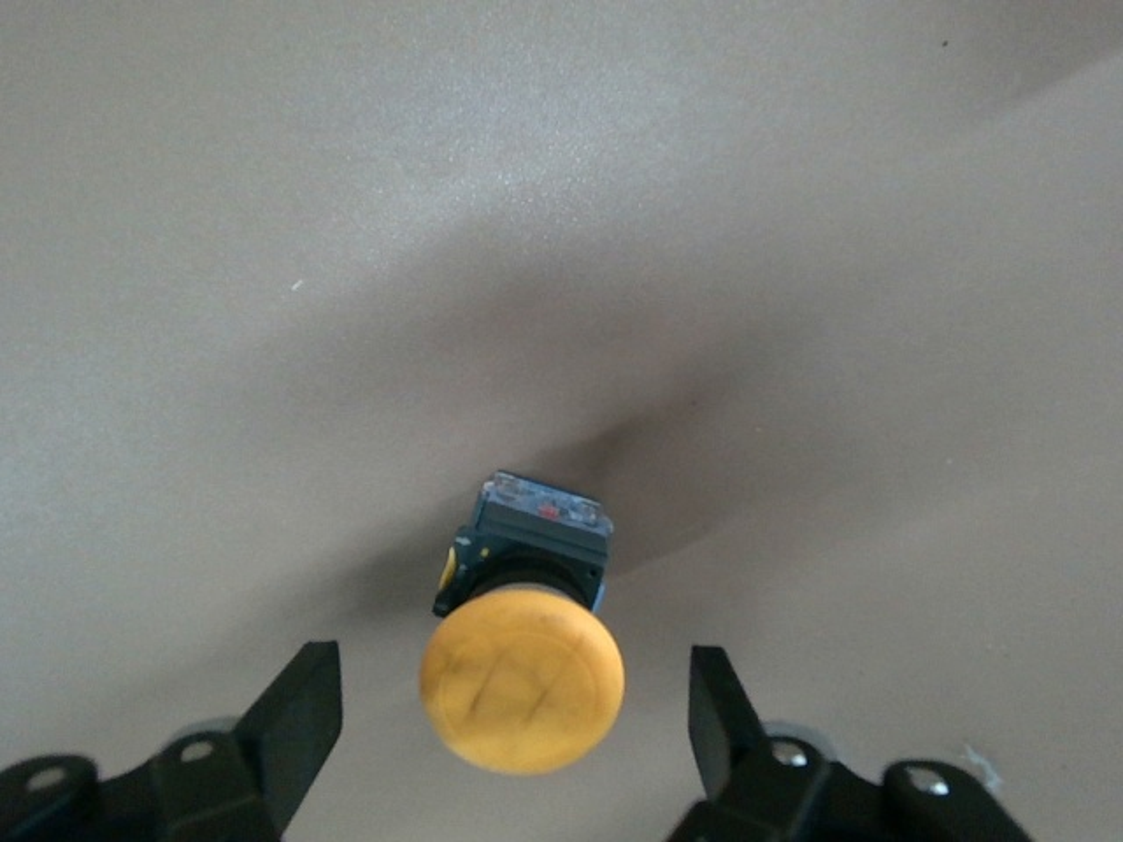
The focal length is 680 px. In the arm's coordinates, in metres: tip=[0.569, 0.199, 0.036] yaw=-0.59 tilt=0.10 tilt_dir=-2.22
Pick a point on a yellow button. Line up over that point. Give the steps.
Yellow button: at (522, 676)
Going straight down, the gripper lands at: (521, 670)
Error right in the image ~ 0.003 m
Error up in the image ~ 0.021 m
Image right, in the arm's axes = (cos(yaw), sin(yaw)) = (cos(-0.59), sin(-0.59)) = (0.831, -0.556)
Image up, in the arm's axes = (-sin(yaw), cos(yaw)) = (0.556, 0.831)
Move = error right * image right + error up * image up = 0.003 * (0.831, -0.556) + 0.021 * (0.556, 0.831) = (0.014, 0.016) m
Target = tip + move = (0.569, 0.199) + (0.014, 0.016) = (0.583, 0.215) m
Length of the move = sqrt(0.014**2 + 0.016**2) = 0.021 m
Lined up already (within 0.02 m)? 0.021 >= 0.02, so no
